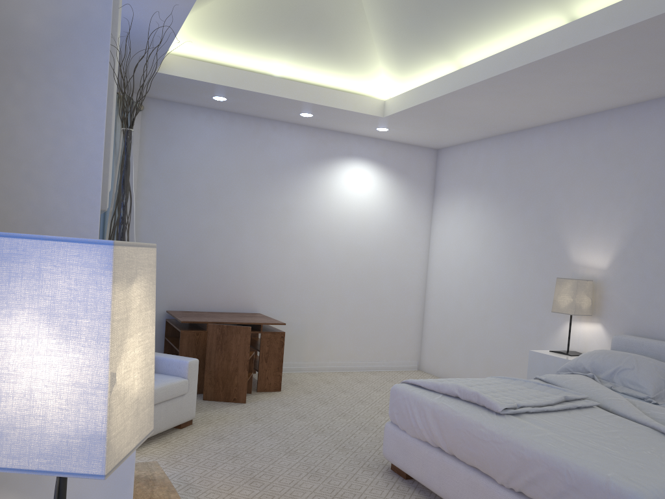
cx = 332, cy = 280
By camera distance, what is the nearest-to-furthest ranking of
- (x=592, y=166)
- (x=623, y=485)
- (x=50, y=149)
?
(x=50, y=149), (x=623, y=485), (x=592, y=166)

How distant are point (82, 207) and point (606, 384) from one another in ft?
11.3

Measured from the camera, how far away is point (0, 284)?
765mm

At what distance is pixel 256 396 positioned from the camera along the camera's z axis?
4796mm

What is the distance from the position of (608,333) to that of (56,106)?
417cm

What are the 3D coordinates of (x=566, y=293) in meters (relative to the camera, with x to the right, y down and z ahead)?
(1.78, 0.10, 4.38)

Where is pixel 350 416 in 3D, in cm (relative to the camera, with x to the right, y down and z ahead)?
(14, 104, 440)

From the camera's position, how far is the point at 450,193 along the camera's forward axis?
620cm

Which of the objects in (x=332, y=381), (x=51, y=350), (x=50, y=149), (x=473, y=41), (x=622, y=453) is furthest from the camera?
(x=332, y=381)

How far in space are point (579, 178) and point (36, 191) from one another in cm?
437

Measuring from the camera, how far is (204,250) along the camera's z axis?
543 centimetres

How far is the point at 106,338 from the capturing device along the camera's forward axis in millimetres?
765

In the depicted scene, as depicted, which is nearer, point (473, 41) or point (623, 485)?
point (623, 485)

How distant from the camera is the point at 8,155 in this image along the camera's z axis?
3.93 feet

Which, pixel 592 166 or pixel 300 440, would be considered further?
pixel 592 166

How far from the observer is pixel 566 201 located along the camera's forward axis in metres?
4.76

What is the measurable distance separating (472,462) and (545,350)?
7.19ft

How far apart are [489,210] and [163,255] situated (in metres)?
3.13

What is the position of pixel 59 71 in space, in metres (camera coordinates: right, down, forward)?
(-0.58, -0.45, 1.23)

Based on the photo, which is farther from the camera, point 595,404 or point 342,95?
point 342,95

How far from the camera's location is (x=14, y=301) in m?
0.77

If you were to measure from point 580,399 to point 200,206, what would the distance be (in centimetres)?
370

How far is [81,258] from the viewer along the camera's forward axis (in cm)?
76
